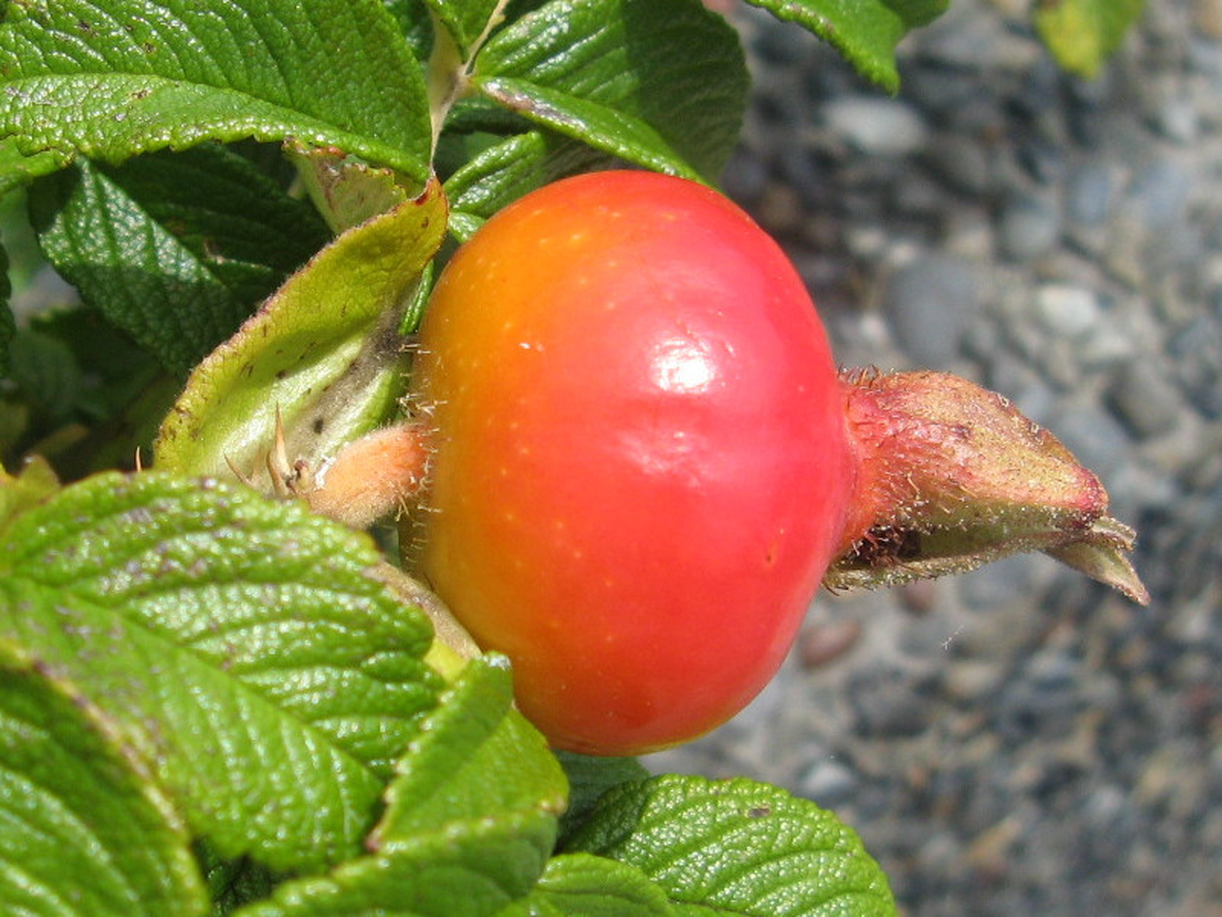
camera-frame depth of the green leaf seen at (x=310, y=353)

8.0 cm

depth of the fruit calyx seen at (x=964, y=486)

8.2 cm

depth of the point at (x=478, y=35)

8.8 cm

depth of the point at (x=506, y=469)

7.4 cm

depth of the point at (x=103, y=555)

6.8 cm

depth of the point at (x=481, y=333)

7.7 cm

